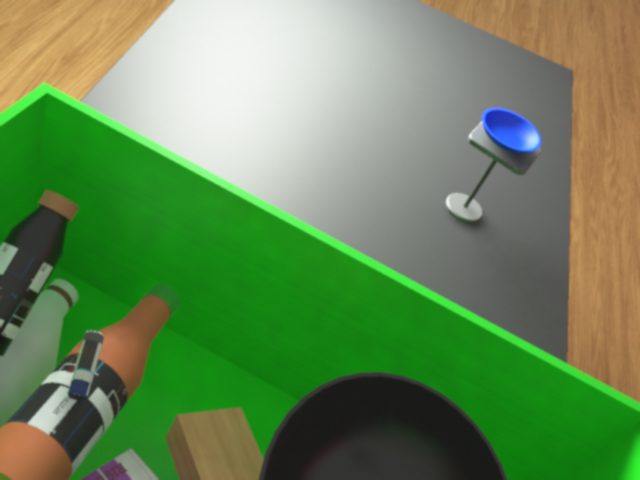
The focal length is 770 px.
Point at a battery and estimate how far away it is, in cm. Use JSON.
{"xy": [85, 366], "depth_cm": 56.1}
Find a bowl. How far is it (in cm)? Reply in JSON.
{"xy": [510, 131], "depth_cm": 104.3}
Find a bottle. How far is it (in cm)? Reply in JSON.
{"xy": [30, 261], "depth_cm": 61.2}
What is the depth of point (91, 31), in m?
2.626
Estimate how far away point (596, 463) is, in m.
0.687
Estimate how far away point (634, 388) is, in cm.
230.4
